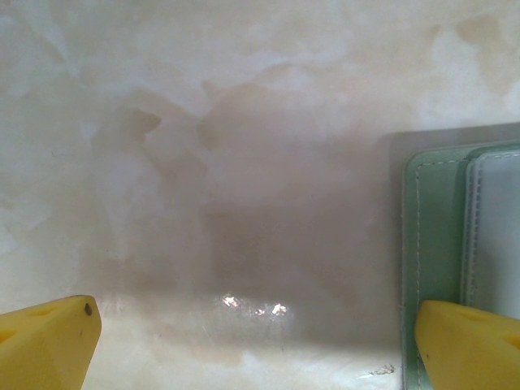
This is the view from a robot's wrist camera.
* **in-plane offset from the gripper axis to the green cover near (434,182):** 4.9 cm right, then 3.7 cm up.
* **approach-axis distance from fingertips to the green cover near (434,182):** 1.3 cm.
